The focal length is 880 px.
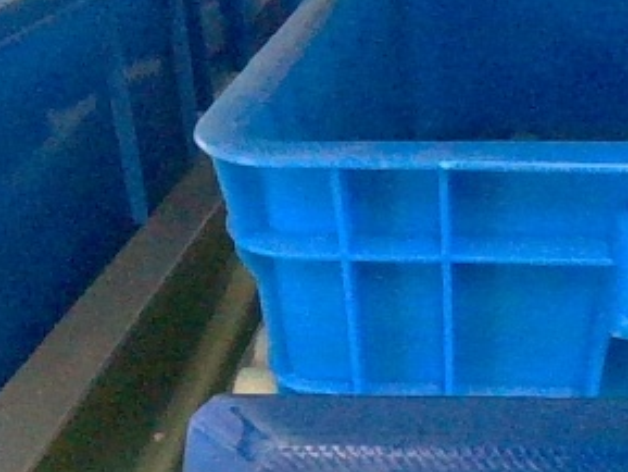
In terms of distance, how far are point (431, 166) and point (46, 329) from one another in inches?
11.49

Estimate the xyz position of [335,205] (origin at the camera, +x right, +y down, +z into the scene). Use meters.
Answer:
(0.005, -0.007, 0.219)

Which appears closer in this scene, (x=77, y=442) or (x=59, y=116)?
(x=77, y=442)

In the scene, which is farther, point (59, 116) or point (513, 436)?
point (59, 116)

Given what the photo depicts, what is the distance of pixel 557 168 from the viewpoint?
0.202 m

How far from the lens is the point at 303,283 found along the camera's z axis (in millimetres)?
241

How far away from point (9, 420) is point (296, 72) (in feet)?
0.642

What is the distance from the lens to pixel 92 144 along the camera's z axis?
19.26 inches

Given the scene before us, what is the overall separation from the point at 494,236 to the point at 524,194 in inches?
0.54

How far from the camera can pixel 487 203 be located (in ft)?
0.698

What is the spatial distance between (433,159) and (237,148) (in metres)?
0.051

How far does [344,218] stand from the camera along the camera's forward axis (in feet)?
0.725

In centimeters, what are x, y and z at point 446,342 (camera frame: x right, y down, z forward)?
(3.6, 2.9, 23.3)

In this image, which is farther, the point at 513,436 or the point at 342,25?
the point at 342,25

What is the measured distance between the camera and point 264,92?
267 mm

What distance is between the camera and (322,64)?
13.46 inches

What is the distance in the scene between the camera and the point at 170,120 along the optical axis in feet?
1.968
